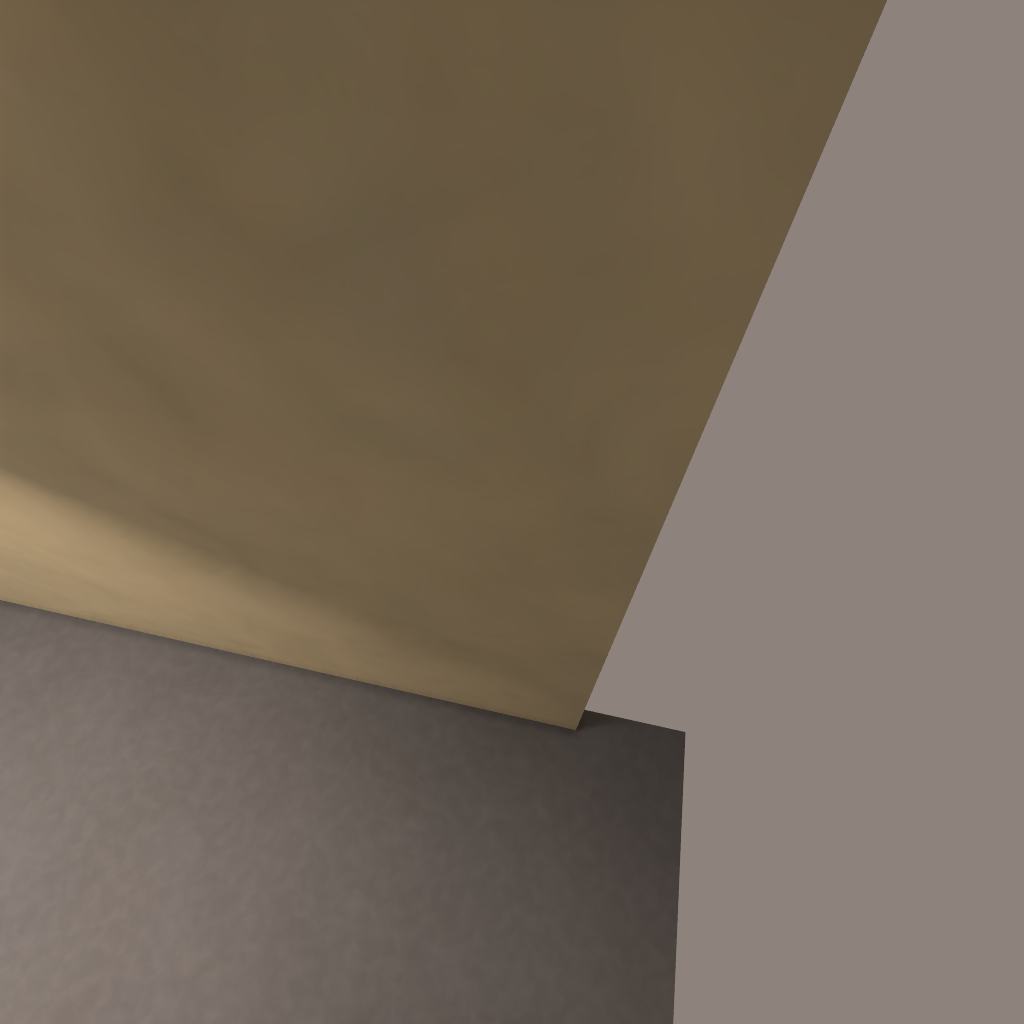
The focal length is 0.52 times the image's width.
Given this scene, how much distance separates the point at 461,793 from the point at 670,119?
2.01 m

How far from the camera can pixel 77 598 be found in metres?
2.04

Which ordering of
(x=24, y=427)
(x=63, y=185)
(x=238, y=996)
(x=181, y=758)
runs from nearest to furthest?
(x=63, y=185)
(x=24, y=427)
(x=238, y=996)
(x=181, y=758)

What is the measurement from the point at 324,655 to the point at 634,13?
1935 millimetres

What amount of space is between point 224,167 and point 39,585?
7.037 ft

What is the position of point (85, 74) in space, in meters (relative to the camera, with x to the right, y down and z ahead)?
(-0.374, -0.384, 0.483)

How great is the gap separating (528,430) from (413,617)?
839mm

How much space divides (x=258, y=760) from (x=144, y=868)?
440mm

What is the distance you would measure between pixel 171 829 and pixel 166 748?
27.9cm

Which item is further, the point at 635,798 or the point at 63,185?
the point at 635,798

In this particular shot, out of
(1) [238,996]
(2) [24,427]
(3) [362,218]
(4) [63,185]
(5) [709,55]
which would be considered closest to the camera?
(5) [709,55]

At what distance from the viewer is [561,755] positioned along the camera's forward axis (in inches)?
78.89

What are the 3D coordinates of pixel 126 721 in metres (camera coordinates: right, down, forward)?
(-1.451, 0.788, 2.072)

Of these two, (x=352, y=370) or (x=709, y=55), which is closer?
(x=709, y=55)

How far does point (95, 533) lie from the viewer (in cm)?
142.8

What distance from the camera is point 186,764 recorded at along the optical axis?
199.0cm

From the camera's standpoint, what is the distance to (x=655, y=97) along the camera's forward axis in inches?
16.08

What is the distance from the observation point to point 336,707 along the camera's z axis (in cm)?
209.9

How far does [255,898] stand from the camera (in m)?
1.77

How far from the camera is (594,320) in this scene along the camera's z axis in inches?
22.74

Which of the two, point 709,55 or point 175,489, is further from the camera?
point 175,489

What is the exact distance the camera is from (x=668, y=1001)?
1631 millimetres

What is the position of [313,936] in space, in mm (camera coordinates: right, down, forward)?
(-619, 1323, 1717)
